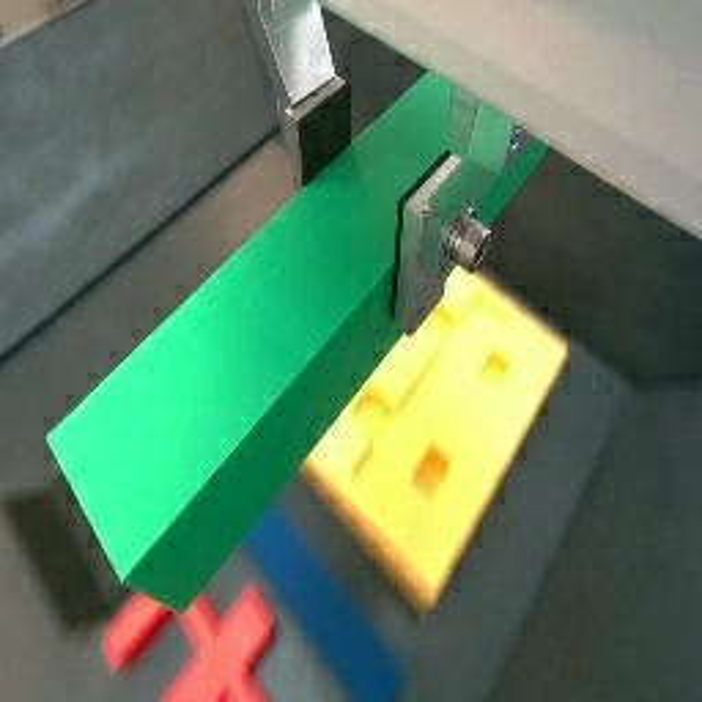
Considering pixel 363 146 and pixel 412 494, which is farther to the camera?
pixel 412 494

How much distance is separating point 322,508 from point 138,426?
31.9 cm

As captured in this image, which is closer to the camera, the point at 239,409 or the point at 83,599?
the point at 239,409

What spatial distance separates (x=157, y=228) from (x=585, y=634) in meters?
0.565

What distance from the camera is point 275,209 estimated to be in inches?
22.63

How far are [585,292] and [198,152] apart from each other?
1.629ft

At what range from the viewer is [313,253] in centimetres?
12.8

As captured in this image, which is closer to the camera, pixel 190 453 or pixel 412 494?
pixel 190 453

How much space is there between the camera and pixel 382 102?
525mm

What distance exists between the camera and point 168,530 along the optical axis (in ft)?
0.314

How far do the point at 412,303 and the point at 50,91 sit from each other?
554 mm

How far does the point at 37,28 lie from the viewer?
0.486 meters

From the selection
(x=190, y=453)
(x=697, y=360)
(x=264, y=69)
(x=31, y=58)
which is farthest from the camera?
(x=264, y=69)

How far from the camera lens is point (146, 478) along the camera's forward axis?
100mm

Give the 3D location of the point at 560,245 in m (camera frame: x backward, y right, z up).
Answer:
(-0.438, 0.224, 0.081)

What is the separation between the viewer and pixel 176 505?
0.318 ft

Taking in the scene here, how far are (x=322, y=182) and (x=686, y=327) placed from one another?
1.318 ft

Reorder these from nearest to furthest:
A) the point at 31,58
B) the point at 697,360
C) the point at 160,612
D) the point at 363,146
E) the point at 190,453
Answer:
the point at 190,453
the point at 363,146
the point at 160,612
the point at 697,360
the point at 31,58

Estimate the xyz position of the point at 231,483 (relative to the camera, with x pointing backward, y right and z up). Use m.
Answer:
(-0.108, -0.028, -0.025)

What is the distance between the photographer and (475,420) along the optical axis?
38.4 cm

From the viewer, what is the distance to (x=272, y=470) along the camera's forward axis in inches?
4.81

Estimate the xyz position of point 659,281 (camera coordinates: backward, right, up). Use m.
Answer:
(-0.384, 0.286, 0.047)

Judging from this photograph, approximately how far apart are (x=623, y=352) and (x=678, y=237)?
0.113 meters
